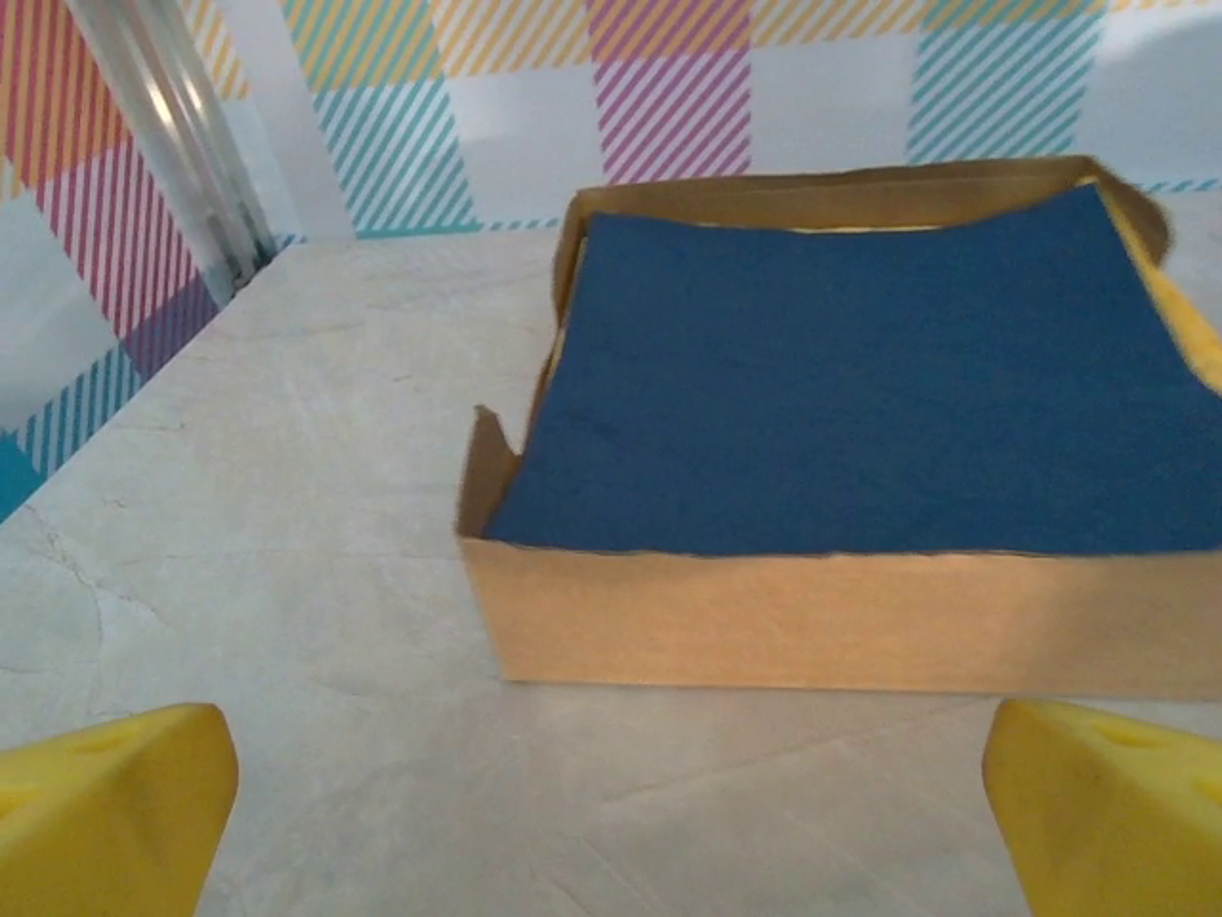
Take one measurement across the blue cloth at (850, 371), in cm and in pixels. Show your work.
Actual size ≈ 19.6 cm
Edges: (556, 371), (1190, 371)
Size in pixels = 1190 − 556 = 634 px
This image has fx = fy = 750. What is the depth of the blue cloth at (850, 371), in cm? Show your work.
Depth = focal length × actual size ÷ size in pixels = 750 × 19.6 ÷ 634 = 23.2 cm
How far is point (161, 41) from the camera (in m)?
0.430
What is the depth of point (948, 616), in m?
0.163
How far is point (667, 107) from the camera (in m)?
0.430
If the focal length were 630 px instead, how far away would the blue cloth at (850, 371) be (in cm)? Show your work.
Depth = focal length × actual size ÷ size in pixels = 630 × 19.6 ÷ 634 = 19.5 cm
